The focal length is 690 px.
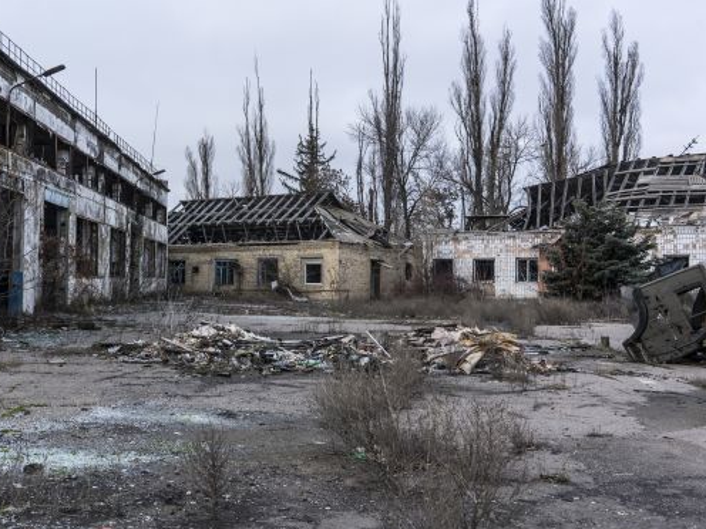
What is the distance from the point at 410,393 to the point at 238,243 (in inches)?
1188

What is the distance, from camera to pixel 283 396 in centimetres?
808

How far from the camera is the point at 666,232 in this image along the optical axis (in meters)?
29.1

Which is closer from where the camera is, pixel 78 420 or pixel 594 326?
pixel 78 420

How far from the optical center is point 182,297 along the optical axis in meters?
34.4

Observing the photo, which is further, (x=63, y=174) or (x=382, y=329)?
(x=63, y=174)

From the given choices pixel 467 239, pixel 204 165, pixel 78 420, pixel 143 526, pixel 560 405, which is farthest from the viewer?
pixel 204 165

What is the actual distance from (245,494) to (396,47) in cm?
3694

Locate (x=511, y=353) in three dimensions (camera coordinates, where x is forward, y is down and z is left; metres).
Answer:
(10.44, 1.32, -2.36)

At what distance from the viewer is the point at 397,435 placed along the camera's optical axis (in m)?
4.72

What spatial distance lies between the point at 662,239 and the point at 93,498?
29.0 metres

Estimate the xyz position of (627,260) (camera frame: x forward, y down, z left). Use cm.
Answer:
(2349, -13, -912)

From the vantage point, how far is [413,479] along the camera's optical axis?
14.5 feet

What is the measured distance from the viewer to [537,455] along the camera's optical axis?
544 centimetres

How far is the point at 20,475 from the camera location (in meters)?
4.47

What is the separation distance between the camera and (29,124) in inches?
785

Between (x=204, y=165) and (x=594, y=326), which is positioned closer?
(x=594, y=326)

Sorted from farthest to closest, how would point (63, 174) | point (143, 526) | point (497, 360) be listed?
point (63, 174)
point (497, 360)
point (143, 526)

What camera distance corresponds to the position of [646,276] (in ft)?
73.1

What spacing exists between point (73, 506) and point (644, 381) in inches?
311

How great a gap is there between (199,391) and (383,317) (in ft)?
48.8

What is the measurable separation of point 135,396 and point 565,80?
112 feet

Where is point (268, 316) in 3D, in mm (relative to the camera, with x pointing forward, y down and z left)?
(22316, 1684, 2757)
